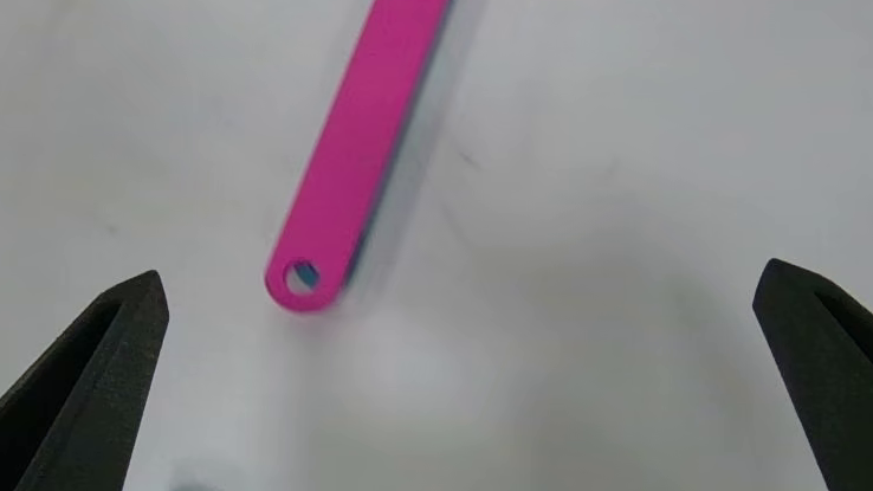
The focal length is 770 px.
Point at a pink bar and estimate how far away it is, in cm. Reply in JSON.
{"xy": [341, 181], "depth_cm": 20.5}
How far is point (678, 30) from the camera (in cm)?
23.1
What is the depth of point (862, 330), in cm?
10.2
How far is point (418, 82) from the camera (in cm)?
22.7
